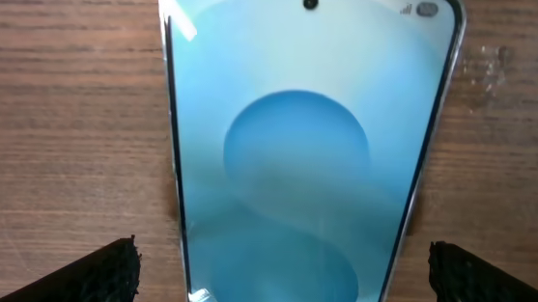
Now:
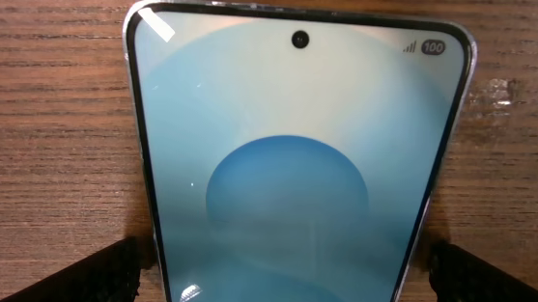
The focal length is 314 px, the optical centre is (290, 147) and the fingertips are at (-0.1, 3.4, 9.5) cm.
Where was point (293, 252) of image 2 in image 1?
[298, 206]
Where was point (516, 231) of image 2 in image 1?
[512, 197]
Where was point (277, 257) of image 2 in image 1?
[284, 211]
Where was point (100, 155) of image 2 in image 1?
[132, 112]
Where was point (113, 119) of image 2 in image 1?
[145, 78]
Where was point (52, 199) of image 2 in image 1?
[88, 153]
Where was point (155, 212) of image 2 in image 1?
[177, 164]
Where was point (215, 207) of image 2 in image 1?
[232, 159]
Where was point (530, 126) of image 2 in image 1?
[522, 92]
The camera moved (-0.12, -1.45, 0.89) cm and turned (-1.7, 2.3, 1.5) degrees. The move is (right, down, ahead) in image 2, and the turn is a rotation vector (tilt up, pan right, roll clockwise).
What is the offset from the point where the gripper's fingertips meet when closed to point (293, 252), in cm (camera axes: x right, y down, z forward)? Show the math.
Same point in image 1: (298, 206)
Lens distortion: small
Without the rotation = (298, 206) rotated by (1.7, -2.3, -1.5) degrees = (287, 196)
Shift in y = 196 - 252 = -56 px
Pixels from centre = 196 - 147 = 49 px
Depth = (focal length · move down - pixels from centre · move ahead) / shift = (314 · (-1.45) - 49 · 0.89) / (-56) = (-455.3 - 43.61) / (-56) = -498.91 / (-56) = 8.9 cm
Right of the camera = (x - centre x) · depth / focal length = (293 - 290) · 8.9 / 314 = 0.1 cm
Down from the camera = (y - centre y) · depth / focal length = (252 - 147) · 8.9 / 314 = 3.0 cm
Offset = (right, down, depth) - fingertips = (0.1, 3.0, 8.9) - (-0.1, 3.4, 9.5) = (0.2, -0.4, -0.6) cm
Would closing now pinch that exact spot? yes
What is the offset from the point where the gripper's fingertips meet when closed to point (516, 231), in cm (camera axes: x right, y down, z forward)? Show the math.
Same point in image 1: (512, 197)
Lens distortion: small
Without the rotation = (512, 197) rotated by (1.7, -2.3, -1.5) degrees = (494, 181)
Shift in y = 181 - 231 = -50 px
Pixels from centre = 181 - 147 = 34 px
Depth = (focal length · move down - pixels from centre · move ahead) / shift = (314 · (-1.45) - 34 · 0.89) / (-50) = (-455.3 - 30.26) / (-50) = -485.56 / (-50) = 9.7 cm
Right of the camera = (x - centre x) · depth / focal length = (516 - 290) · 9.7 / 314 = 7.0 cm
Down from the camera = (y - centre y) · depth / focal length = (231 - 147) · 9.7 / 314 = 2.6 cm
Offset = (right, down, depth) - fingertips = (7.0, 2.6, 9.7) - (-0.1, 3.4, 9.5) = (7.1, -0.8, 0.2) cm
Would closing now pinch that exact spot? no
